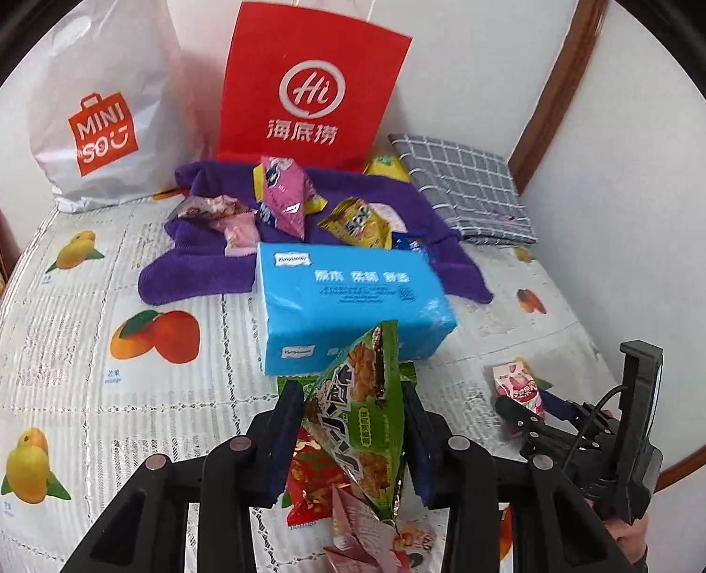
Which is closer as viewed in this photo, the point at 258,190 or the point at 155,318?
the point at 155,318

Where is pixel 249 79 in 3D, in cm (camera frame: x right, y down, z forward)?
(-12.2, -25.7, 27.0)

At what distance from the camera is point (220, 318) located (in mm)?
223

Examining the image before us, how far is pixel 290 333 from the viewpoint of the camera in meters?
0.173

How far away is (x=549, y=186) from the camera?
1.926ft

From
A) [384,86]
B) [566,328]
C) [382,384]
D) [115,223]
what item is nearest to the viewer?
[382,384]

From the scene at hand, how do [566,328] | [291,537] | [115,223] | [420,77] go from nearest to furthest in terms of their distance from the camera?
[291,537]
[115,223]
[566,328]
[420,77]

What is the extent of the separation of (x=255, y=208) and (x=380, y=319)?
229 mm

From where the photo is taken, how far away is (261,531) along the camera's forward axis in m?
0.120

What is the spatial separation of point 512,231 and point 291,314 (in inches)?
19.33

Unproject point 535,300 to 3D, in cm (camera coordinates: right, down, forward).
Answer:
(29.7, 1.6, 40.6)

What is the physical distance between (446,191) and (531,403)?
36.3 cm

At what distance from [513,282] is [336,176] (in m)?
0.320

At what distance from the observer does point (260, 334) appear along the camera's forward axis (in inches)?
8.11

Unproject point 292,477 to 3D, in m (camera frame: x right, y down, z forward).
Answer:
(-0.036, 0.111, 0.140)

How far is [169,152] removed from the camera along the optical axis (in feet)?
0.921

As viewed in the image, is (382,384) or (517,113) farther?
(517,113)

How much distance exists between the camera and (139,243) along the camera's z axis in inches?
9.77

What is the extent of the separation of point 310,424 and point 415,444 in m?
0.047

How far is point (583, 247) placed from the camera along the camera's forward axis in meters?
0.528

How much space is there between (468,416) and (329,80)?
0.409 m

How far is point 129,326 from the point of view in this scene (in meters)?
0.186
